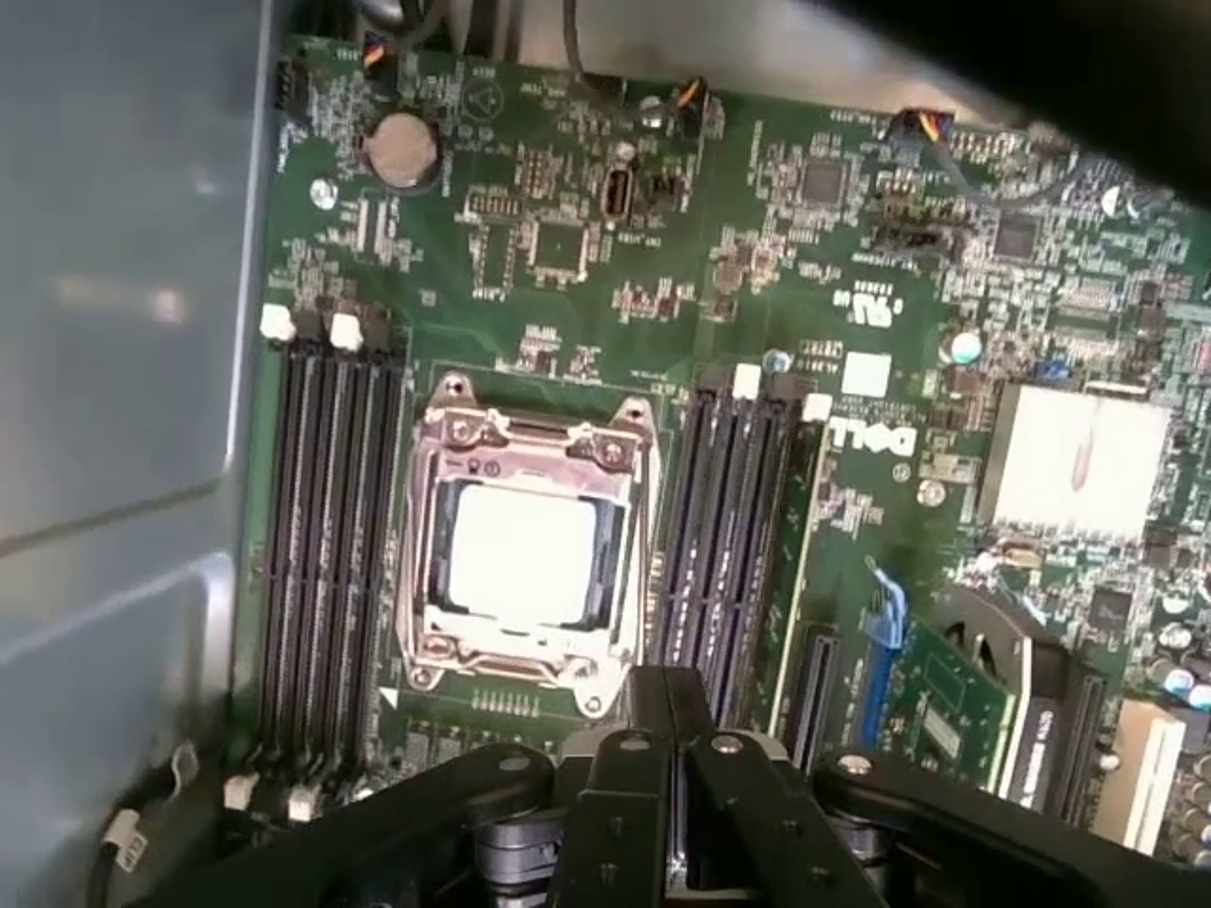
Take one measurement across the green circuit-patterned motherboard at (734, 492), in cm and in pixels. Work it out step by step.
True size ≈ 18.6 cm
Endpoints: (718, 714), (763, 97)
Size in pixels = √((763 - 718)² + (714 - 97)²) = 619 px
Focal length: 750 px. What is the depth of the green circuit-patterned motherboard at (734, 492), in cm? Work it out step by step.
Distance = focal length · true size / size in pixels = 750 · 18.6 / 619 = 22.5 cm
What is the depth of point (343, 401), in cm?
22.6
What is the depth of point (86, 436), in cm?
16.7
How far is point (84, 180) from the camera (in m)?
0.15
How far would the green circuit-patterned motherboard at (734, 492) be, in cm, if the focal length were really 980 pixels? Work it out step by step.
Distance = focal length · true size / size in pixels = 980 · 18.6 / 619 = 29.4 cm
